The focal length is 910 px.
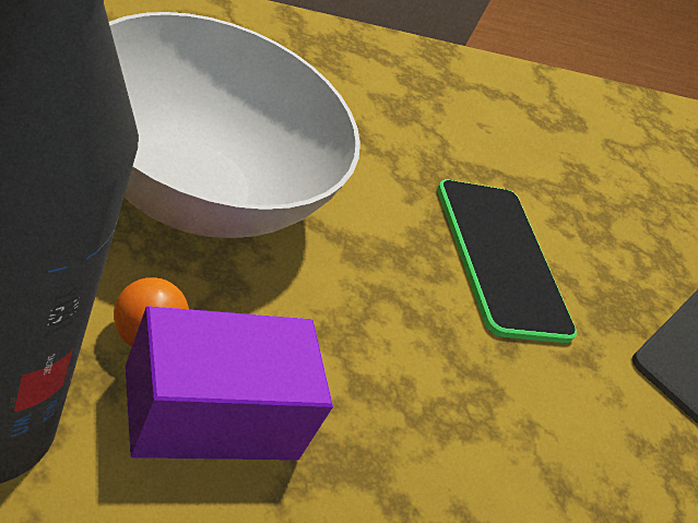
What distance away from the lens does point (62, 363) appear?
0.370 m

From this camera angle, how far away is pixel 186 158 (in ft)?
1.985

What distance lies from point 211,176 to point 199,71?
78 millimetres

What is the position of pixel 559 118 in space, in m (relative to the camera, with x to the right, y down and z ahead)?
(0.194, -0.132, 0.844)

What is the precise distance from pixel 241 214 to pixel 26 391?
17.3 centimetres

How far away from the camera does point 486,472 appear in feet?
1.727

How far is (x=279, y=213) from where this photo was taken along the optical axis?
512 millimetres

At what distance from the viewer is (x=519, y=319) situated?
2.021 feet

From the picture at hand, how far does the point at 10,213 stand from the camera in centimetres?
28.8

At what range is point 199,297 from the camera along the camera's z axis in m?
0.533

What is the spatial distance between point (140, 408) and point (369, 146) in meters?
0.331

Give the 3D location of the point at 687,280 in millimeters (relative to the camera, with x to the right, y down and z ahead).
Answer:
(272, 15, 741)

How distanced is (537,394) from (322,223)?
0.181 m

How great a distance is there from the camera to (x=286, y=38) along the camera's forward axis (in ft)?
2.497

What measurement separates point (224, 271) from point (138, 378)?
0.404 ft

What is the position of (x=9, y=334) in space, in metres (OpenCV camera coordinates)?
(-0.125, 0.027, 0.332)

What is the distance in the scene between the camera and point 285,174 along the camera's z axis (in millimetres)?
615
